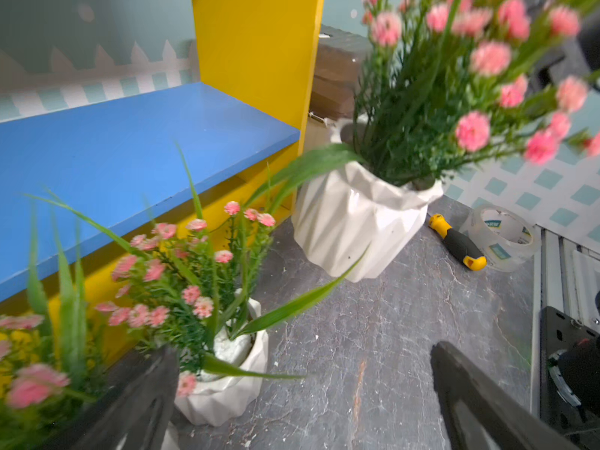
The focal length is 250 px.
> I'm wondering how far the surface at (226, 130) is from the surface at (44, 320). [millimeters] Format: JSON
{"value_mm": 229}
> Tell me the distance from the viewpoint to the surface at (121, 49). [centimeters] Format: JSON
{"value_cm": 45.0}
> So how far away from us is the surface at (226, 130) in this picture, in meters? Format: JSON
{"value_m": 0.297}
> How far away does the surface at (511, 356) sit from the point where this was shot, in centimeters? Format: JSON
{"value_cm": 30.8}
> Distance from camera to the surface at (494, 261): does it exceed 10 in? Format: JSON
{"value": true}
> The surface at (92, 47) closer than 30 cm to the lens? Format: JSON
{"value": false}
